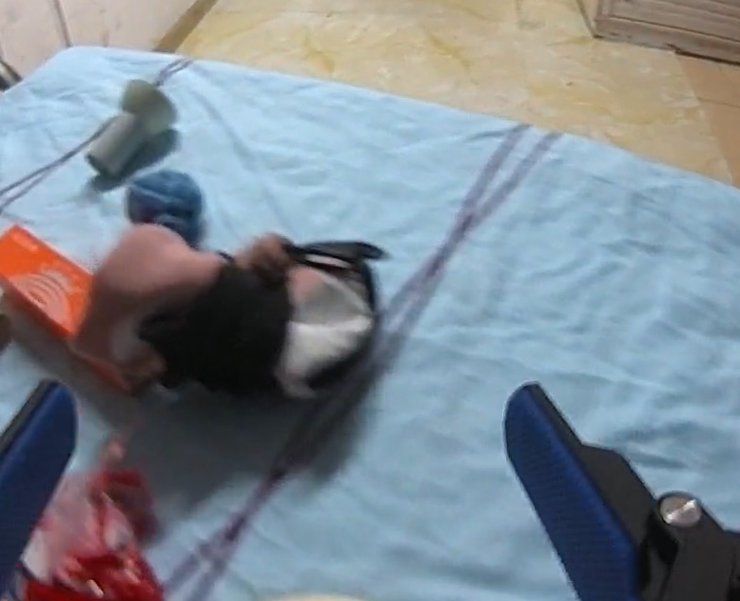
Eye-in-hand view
(1) Which of these is closer to the viewer: the red wrapper at column 92, row 576 or the surface at column 624, row 200?
Solution: red wrapper at column 92, row 576
(2) Need the closer of the surface at column 428, row 277 and the surface at column 529, row 17 to the camera.
Solution: surface at column 428, row 277
(3) depth of the surface at column 534, row 276
[inches] Round it. Digits only.
Solution: 9
(4) What is the depth value of the surface at column 64, row 197? [inches] Round it. Digits only.
Solution: 10
(5) Can you tell me which is farther away, the surface at column 721, row 480 or the surface at column 602, row 119?
Solution: surface at column 602, row 119
(6) Q: distance between the red wrapper at column 92, row 576 and the surface at column 624, row 200? [inches] Round it. Digits only.
Solution: 10
